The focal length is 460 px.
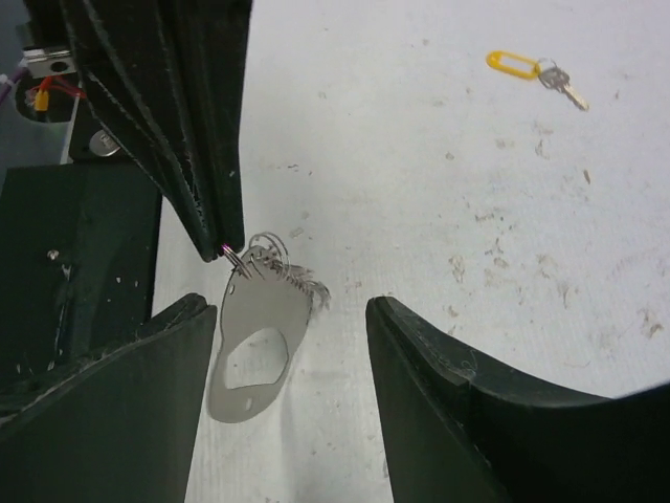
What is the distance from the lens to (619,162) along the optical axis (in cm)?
39.0

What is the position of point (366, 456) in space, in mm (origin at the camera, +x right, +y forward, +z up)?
(20, 287, -128)

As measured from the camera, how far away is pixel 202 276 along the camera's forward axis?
1.098 ft

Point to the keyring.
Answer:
(240,314)

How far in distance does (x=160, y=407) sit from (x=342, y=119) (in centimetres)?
34.6

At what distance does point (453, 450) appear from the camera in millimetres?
72

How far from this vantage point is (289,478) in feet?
0.915

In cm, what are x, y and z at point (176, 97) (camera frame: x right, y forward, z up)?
(-4.7, 13.1, 4.6)

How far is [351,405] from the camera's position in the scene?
0.299 metres

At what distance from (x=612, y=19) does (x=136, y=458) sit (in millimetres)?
560

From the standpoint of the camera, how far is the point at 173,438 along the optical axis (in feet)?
0.339

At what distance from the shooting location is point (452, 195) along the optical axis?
37.2 centimetres

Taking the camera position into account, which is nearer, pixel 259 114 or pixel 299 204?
pixel 299 204

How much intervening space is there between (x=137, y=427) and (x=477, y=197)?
0.336 meters

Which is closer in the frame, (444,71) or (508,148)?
(508,148)

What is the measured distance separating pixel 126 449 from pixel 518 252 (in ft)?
1.078

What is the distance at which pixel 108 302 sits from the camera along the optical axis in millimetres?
323

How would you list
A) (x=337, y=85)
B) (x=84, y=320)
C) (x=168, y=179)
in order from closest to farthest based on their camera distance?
(x=168, y=179), (x=84, y=320), (x=337, y=85)
